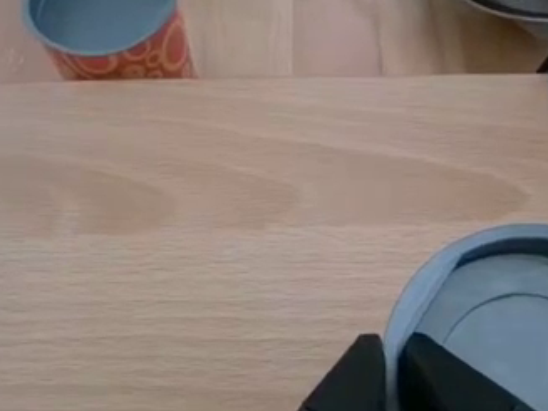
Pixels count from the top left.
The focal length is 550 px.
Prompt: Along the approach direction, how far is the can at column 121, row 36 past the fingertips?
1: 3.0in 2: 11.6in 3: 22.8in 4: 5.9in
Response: 4

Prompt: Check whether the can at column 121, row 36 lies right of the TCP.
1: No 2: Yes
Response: 1

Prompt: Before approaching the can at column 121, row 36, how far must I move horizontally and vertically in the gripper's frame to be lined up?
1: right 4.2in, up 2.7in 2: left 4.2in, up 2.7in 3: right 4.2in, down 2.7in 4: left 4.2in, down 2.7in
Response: 2

